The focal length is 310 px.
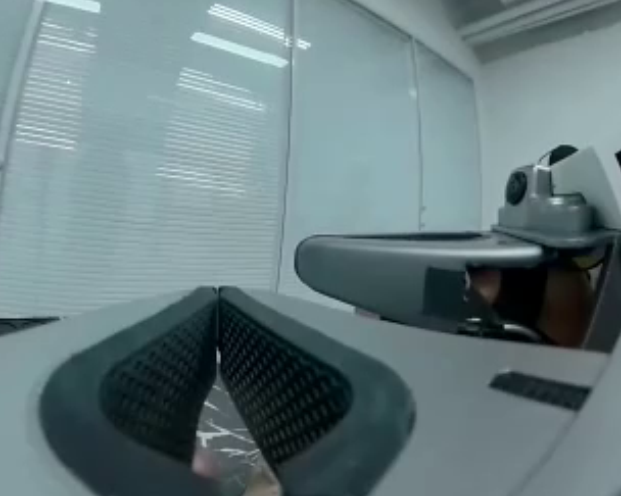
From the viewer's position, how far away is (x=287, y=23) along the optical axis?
1.166 m

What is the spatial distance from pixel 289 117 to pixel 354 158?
44.0 cm

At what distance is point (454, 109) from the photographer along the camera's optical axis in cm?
225.0

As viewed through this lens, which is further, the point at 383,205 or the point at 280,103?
the point at 383,205

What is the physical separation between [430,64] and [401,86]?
49.3 centimetres

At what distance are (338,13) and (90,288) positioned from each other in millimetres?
1732

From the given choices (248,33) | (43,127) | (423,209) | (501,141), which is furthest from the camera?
(501,141)

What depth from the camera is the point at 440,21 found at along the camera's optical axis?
2.107 m

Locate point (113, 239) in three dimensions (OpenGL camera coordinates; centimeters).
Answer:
(-61.8, -0.9, -87.5)

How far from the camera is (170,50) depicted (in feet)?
2.805

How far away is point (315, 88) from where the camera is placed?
4.320ft

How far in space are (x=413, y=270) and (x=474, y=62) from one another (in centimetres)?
330.8

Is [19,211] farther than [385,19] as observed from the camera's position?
No

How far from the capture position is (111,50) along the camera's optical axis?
0.720m

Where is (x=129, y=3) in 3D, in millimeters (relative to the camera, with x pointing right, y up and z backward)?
(-602, 837, -710)

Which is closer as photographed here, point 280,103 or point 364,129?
point 280,103

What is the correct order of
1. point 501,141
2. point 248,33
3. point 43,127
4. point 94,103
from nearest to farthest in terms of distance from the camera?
1. point 43,127
2. point 94,103
3. point 248,33
4. point 501,141

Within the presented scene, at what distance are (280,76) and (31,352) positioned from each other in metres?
1.358

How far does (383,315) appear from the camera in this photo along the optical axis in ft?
0.492

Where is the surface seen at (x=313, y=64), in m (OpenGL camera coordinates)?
(0.055, 0.840, -1.292)

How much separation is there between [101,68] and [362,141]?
1.273 meters

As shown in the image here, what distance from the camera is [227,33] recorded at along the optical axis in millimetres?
988

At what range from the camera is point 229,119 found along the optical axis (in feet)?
3.492
